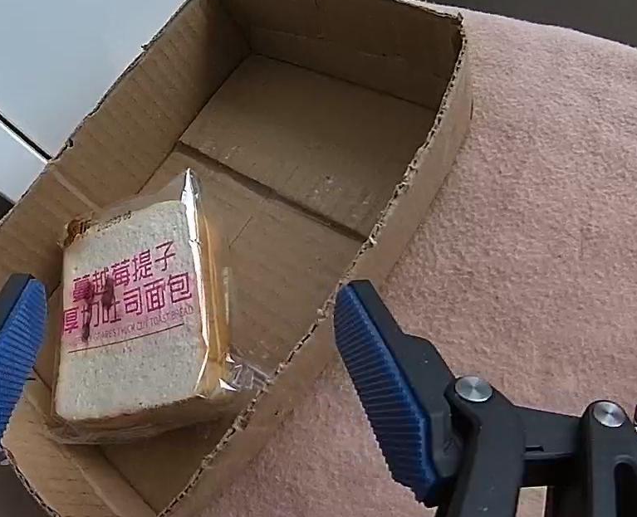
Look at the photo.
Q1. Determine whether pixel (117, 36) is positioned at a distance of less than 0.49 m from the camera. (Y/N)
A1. Y.

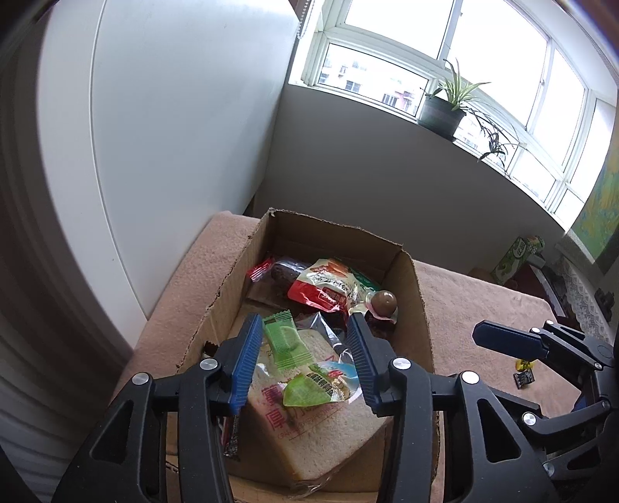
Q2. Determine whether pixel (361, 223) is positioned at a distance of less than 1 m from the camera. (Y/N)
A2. Y.

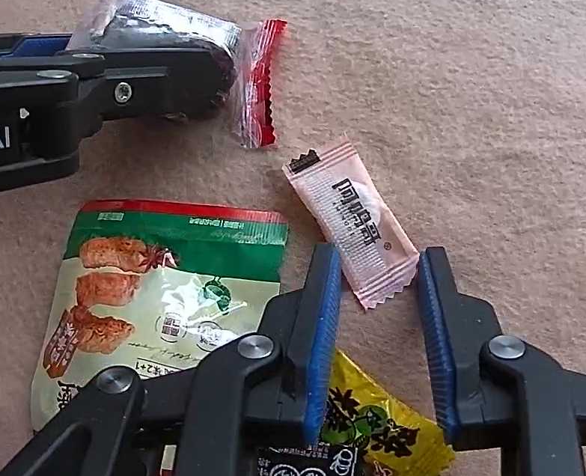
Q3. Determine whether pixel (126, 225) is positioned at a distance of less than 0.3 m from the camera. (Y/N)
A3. Y.

